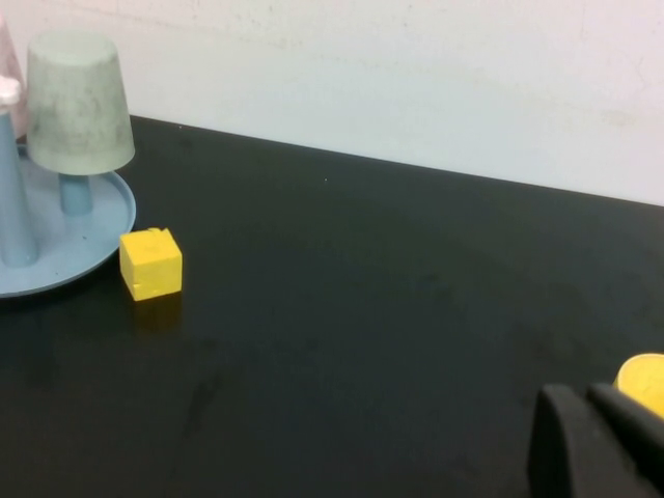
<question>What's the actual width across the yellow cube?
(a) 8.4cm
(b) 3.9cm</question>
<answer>b</answer>
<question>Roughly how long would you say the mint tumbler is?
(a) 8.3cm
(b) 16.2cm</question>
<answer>a</answer>
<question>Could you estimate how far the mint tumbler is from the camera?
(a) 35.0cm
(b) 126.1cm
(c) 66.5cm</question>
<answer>a</answer>
